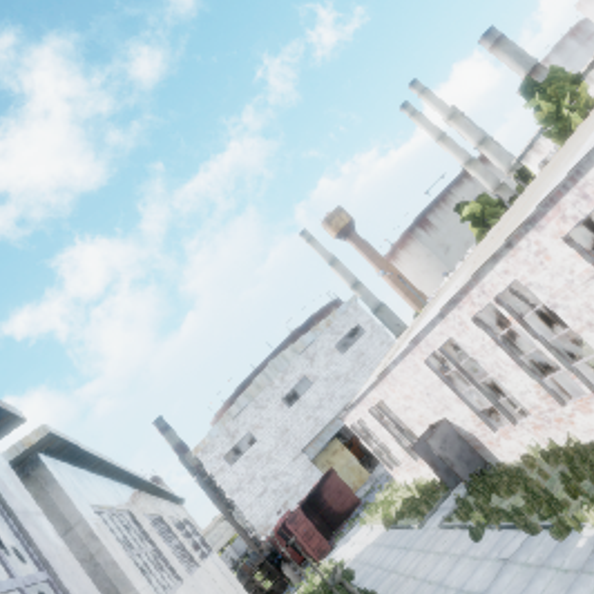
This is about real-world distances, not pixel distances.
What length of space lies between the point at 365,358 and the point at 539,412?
141 feet

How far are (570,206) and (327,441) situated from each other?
49.2m

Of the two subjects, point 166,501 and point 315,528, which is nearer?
point 166,501

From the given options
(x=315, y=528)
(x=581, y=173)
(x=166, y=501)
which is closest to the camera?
(x=581, y=173)

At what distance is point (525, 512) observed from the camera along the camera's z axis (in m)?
19.8

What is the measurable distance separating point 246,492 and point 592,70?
43223 millimetres

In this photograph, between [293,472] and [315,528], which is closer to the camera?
[315,528]

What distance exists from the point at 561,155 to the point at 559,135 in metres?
18.6

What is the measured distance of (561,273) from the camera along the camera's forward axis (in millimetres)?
15329

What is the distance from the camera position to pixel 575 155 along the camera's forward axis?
45.2 feet

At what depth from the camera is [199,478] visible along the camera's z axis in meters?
67.0

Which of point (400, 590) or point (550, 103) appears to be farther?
point (550, 103)

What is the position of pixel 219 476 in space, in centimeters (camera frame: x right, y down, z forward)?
(-620, 1327, 6105)

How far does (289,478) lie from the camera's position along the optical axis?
201ft

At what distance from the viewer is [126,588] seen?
39.7 ft

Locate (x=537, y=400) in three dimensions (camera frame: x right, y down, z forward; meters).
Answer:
(6.60, 2.56, 20.97)

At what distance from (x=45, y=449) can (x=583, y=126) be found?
14.5 metres

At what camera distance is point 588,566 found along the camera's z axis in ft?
48.3

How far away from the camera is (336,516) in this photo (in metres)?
54.2

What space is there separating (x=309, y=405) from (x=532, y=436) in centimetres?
4058

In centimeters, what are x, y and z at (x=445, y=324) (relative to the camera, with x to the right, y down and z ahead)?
(441, 57, 2212)

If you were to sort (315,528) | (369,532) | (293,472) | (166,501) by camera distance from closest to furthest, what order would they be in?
(166,501) < (369,532) < (315,528) < (293,472)

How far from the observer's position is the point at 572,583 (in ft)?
48.4
